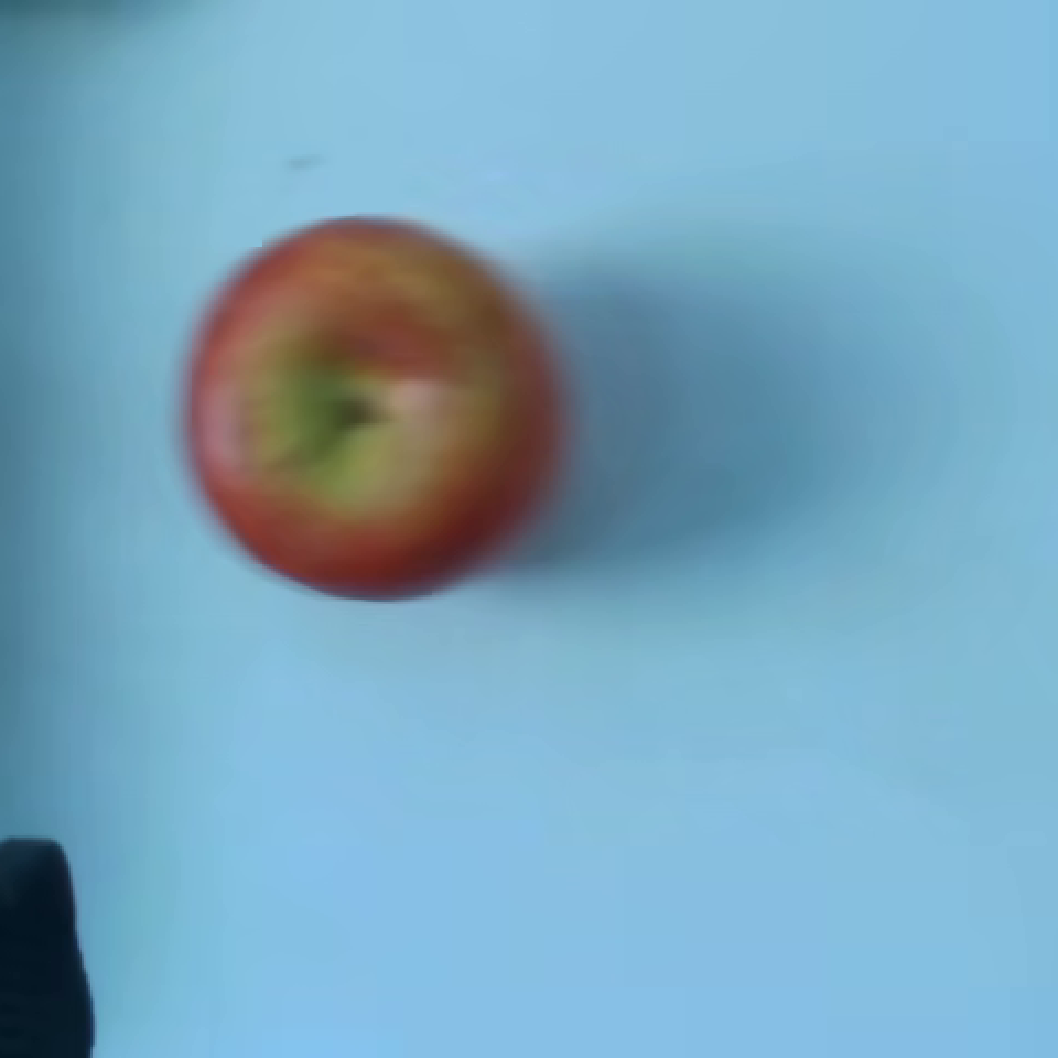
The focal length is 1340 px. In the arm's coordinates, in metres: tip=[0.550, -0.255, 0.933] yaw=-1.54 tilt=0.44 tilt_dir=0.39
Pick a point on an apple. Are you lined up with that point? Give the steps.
Apple: pixel (375, 417)
Where the gripper would land: (669, 669)
Gap right in the image ≈ -0.057 m
Gap up in the image ≈ 0.056 m
Image right, in the arm's axes = (cos(yaw), sin(yaw)) = (cos(-1.54), sin(-1.54)) = (0.031, -1.000)
Image up, in the arm's axes = (-sin(yaw), cos(yaw)) = (1.000, 0.031)
Move = gap right × image right + gap up × image up = -0.057 × (0.031, -1.000) + 0.056 × (1.000, 0.031) = (0.054, 0.059) m
Target = tip + move = (0.550, -0.255) + (0.054, 0.059) = (0.604, -0.196) m
Distance to move = √(0.054² + 0.059²) = 0.080 m
Lined up (within 0.02 m)? 0.080 ≥ 0.02, so no
